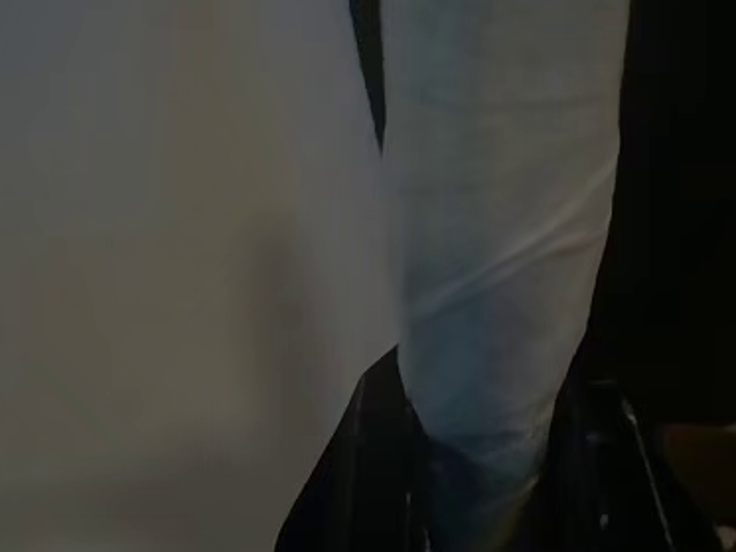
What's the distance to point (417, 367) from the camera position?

Estimated at 76 mm.

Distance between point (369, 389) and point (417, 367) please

It comes to 9 mm.

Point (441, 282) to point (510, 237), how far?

Estimated: 8 mm.

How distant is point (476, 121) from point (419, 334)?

Close to 21 mm.

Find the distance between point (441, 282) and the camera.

72 mm or so.

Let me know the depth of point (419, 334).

I'd estimate 75 mm.

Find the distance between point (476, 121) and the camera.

67 mm, roughly.

